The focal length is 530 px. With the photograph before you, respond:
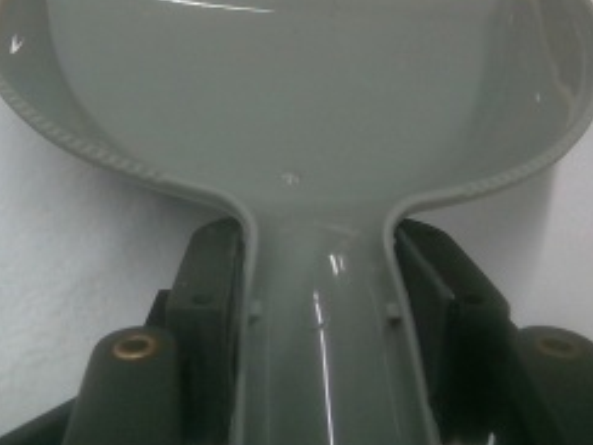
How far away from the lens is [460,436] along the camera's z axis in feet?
0.255

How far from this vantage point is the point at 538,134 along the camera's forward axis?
0.146 metres

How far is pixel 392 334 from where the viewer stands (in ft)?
0.279

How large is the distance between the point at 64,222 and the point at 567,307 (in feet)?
0.483

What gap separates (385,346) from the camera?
8.4 centimetres

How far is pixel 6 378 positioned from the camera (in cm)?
12.2

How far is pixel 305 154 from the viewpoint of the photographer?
15.8 cm

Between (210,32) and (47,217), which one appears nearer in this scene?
(47,217)

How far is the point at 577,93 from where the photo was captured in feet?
0.511

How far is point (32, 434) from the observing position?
0.062 m

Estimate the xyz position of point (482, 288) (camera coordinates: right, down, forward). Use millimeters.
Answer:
(27, 10, 79)

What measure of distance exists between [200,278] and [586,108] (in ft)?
0.391

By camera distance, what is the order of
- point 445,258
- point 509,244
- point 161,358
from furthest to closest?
point 509,244, point 445,258, point 161,358

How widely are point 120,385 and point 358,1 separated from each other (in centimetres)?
16.7

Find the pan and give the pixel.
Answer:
(285, 83)

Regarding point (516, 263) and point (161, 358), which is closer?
point (161, 358)

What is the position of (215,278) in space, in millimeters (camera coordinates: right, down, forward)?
(-13, 9, 80)
